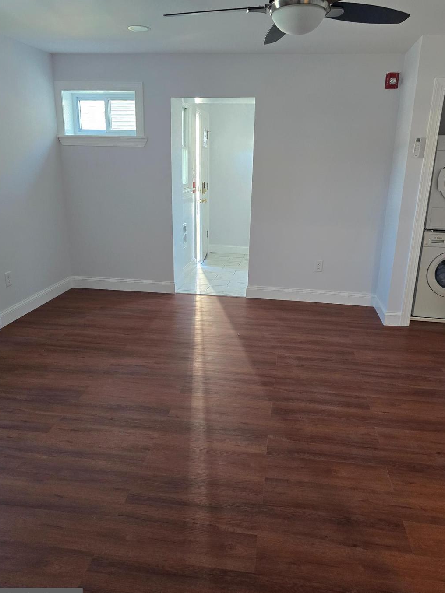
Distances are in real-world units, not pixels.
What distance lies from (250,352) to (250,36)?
8.39ft

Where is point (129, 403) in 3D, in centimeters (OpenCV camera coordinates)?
(-59, 68, 266)

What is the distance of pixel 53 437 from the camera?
2340 mm

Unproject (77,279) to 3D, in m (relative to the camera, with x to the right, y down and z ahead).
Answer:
(-1.72, -0.21, 4.94)

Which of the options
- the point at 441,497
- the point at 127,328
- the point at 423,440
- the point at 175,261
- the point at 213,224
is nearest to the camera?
the point at 441,497

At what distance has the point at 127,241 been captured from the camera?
4.71 meters

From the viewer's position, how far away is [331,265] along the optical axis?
14.7 ft

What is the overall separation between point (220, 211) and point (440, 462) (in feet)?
17.0

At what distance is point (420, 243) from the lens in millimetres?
3735

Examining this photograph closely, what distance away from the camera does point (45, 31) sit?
10.9 ft

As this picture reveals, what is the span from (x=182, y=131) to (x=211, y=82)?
0.81 metres

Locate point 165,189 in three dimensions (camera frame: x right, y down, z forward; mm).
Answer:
(-619, -1166, 4472)

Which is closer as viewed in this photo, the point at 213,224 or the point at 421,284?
the point at 421,284

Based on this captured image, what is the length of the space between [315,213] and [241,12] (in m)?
2.09

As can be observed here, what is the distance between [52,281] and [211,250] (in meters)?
2.97

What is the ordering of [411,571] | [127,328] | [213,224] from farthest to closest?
[213,224] → [127,328] → [411,571]

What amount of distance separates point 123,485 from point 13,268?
2.66 m

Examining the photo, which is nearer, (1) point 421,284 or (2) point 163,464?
(2) point 163,464

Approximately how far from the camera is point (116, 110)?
14.4 ft

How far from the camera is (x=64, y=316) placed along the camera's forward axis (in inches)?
160

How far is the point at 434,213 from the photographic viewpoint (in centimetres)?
379

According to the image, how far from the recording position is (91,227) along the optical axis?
4.72m
